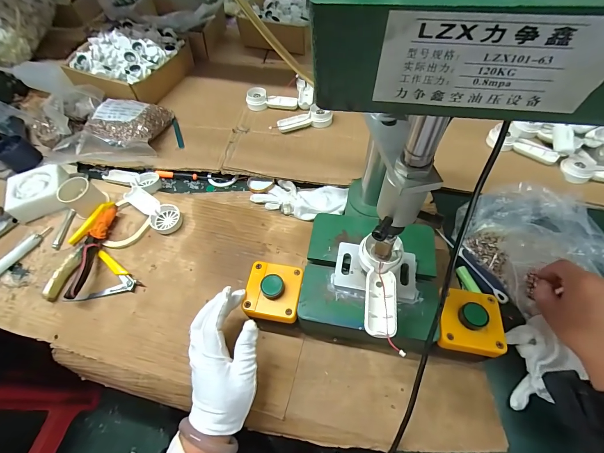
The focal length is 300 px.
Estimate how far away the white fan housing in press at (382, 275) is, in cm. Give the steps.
Edges: (396, 237), (386, 338)
Actual size ≈ 10.6 cm
Size in the image = √((396 − 386)² + (338 − 237)²) = 101 px
Distance from the camera = focal length × actual size ÷ size in the image = 300 × 10.6 ÷ 101 = 31.5 cm
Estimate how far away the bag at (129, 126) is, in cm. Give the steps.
Edges: (89, 117), (163, 131)
Actual size ≈ 14.9 cm
Size in the image = √((163 − 89)² + (131 − 117)²) = 75 px
Distance from the camera = focal length × actual size ÷ size in the image = 300 × 14.9 ÷ 75 = 59.6 cm
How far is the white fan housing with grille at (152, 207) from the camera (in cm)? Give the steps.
Edges: (132, 185), (177, 230)
Actual size ≈ 10.8 cm
Size in the image = √((177 − 132)² + (230 − 185)²) = 64 px
Distance from the camera = focal length × actual size ÷ size in the image = 300 × 10.8 ÷ 64 = 50.6 cm
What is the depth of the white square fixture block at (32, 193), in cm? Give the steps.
Edges: (3, 206), (65, 206)
Actual size ≈ 10.8 cm
Size in the image = 65 − 3 = 62 px
Distance from the camera = focal length × actual size ÷ size in the image = 300 × 10.8 ÷ 62 = 52.3 cm
